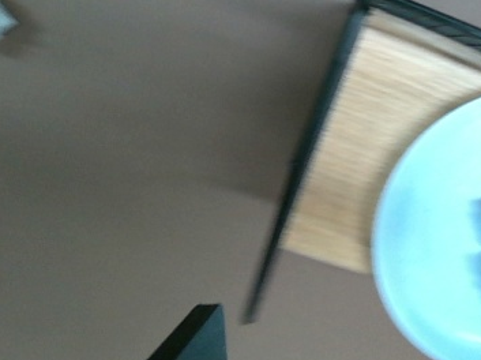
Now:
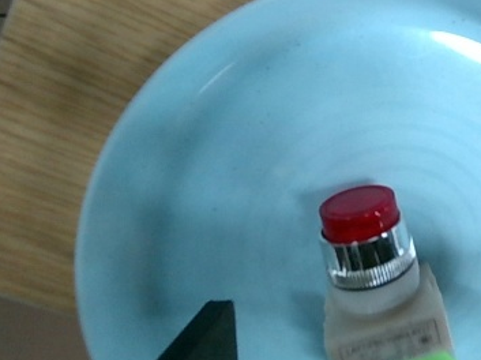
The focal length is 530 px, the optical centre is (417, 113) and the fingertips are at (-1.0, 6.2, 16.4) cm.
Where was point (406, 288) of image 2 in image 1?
out of view
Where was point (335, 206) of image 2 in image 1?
out of view
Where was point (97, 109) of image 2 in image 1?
[367, 162]
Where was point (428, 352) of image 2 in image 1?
out of view
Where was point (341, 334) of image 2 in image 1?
out of view
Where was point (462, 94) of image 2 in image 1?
out of view
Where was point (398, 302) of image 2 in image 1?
out of view
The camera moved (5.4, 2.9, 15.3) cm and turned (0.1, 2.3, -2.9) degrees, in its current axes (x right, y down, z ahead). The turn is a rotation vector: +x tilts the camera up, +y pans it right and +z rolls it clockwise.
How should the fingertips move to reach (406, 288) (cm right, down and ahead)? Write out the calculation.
Same point in image 1: out of view, so can't triangulate
Depth by eye ≈ 16.1 cm
Right of the camera = (x - centre x) * depth / focal length = (406 - 417) * 16.1 / 530 = -0.3 cm
Down from the camera = (y - centre y) * depth / focal length = (288 - 113) * 16.1 / 530 = 5.3 cm
Offset = (right, down, depth) - fingertips = (-0.3, 5.3, 16.1) - (-1.0, 6.2, 16.4) = (0.7, -0.9, -0.3) cm
Would the fingertips close on that exact spot? yes
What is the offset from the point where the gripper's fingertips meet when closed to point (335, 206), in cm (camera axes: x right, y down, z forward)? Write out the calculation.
Same point in image 1: out of view, so can't triangulate
Depth by eye ≈ 16.1 cm
Right of the camera = (x - centre x) * depth / focal length = (335 - 417) * 16.1 / 530 = -2.5 cm
Down from the camera = (y - centre y) * depth / focal length = (206 - 113) * 16.1 / 530 = 2.8 cm
Offset = (right, down, depth) - fingertips = (-2.5, 2.8, 16.1) - (-1.0, 6.2, 16.4) = (-1.5, -3.4, -0.3) cm
Would the fingertips close on that exact spot? no
